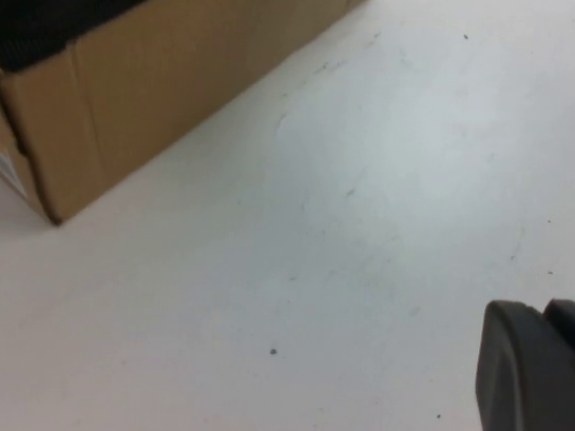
How far back from the lens is pixel column 339, row 44, in centimetres? 47.2 cm.
Depth of pixel column 34, row 378 from the viewer, in centimetres? 33.7 cm.
Estimate the camera's range to the box at column 191, row 69. Give it in centimetres. 35.4 cm.
Measure the box at column 191, row 69 to pixel column 553, row 198, straight line. Give it in centimetres. 24.9 cm.
How far is pixel column 553, row 198 from me, looking through this camera, in centimetres? 42.5 cm.
Pixel column 34, row 378 to pixel column 150, row 277, how far, in centimetres? 7.9 cm.
How far away does pixel column 396, row 219 sit from the point where this was shot, in centimetres? 40.4 cm.
